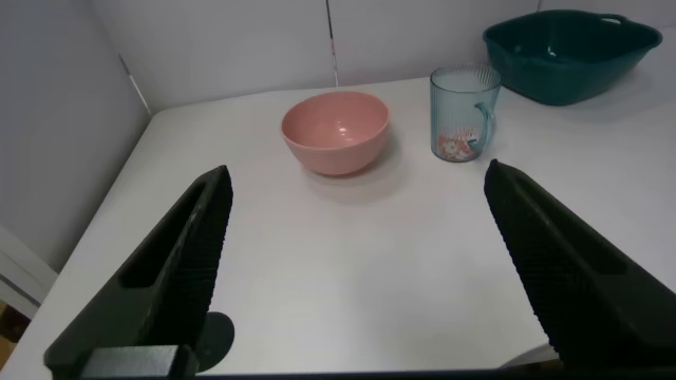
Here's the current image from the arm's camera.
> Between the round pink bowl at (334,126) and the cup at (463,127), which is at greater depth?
the round pink bowl
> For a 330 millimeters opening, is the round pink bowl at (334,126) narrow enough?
yes
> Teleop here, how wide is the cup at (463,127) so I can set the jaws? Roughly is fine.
3 inches
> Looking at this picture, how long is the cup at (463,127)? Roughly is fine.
5 inches
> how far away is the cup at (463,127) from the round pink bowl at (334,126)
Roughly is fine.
7 inches
